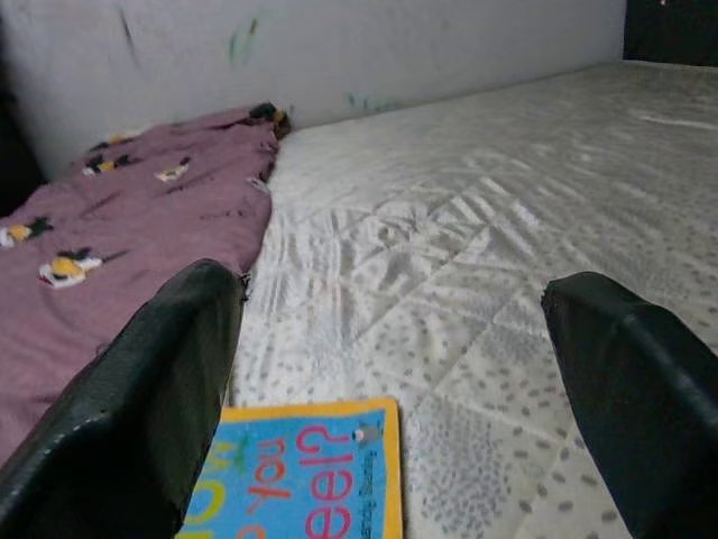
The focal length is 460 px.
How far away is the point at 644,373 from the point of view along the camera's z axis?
6.8 centimetres

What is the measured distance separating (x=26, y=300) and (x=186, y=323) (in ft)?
2.228

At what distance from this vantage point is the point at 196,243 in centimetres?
66.6

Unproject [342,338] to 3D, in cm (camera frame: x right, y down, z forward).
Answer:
(-1.7, 7.1, 44.1)

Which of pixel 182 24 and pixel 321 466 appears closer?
pixel 321 466

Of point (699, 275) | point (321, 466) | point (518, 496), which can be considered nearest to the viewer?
point (518, 496)

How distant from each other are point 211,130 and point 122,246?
2.130ft

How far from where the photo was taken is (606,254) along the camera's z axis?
48.5cm

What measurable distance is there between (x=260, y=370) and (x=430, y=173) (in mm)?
519

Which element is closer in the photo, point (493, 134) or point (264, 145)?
point (493, 134)

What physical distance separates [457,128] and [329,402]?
0.859m

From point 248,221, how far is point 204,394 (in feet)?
2.189

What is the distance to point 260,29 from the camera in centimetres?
129.0

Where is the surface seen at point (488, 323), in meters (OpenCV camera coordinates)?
(0.118, 0.054, 0.419)

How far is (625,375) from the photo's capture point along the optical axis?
0.239 feet

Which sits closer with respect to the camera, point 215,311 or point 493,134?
point 215,311

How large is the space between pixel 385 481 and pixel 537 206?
0.456 metres

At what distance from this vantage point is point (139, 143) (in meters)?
1.275

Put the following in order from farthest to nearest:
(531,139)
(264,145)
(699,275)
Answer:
(264,145)
(531,139)
(699,275)

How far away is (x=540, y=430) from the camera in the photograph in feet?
1.020

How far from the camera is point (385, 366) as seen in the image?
39.5 cm

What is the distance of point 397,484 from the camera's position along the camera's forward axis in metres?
0.290

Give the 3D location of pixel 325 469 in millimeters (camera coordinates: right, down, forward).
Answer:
(-23, 138, 307)
